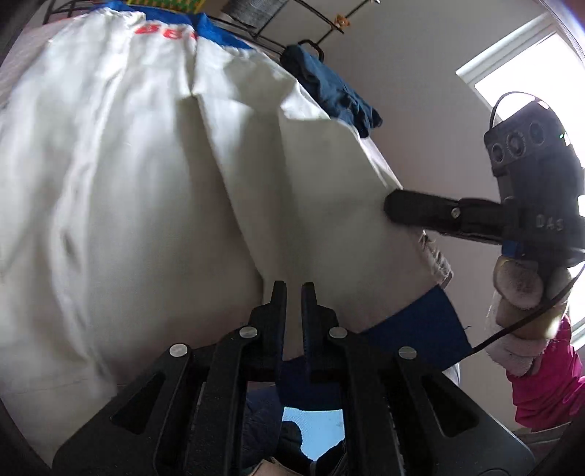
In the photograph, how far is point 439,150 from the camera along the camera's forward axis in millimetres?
978

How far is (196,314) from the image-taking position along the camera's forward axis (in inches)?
4.94

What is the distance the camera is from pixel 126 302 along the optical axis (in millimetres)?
97

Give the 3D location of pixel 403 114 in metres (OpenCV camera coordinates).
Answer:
(0.638, -0.675, 1.057)

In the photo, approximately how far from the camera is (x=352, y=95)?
1.810 ft

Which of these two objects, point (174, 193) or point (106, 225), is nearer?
point (106, 225)

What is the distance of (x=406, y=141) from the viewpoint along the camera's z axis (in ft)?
3.571

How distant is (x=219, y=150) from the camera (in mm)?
181

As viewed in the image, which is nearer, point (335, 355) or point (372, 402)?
point (372, 402)

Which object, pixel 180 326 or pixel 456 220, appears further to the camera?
pixel 180 326

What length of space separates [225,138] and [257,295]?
5.51 inches

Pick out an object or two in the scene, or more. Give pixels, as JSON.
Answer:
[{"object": "blue hem band", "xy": [420, 329]}, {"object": "pink sleeve", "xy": [548, 384]}]

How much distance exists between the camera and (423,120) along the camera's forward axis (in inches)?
39.01

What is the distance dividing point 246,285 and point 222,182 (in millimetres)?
89

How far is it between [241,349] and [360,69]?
159.0 cm

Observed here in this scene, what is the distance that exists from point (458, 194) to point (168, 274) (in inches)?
51.02

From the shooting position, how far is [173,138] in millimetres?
169

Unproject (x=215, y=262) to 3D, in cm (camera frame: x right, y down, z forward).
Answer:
(-5.3, 2.2, 15.0)
